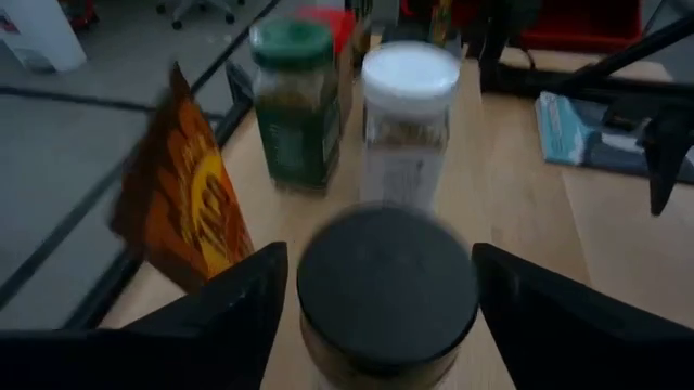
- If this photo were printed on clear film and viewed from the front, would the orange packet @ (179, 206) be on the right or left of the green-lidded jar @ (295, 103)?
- left
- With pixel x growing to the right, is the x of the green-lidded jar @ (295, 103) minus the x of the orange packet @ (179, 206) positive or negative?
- positive
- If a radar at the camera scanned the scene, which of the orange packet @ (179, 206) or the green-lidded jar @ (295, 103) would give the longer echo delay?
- the green-lidded jar
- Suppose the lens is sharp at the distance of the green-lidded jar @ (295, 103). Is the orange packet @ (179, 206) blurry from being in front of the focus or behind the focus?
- in front of the focus
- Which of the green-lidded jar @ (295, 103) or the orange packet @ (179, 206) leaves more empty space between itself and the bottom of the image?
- the green-lidded jar
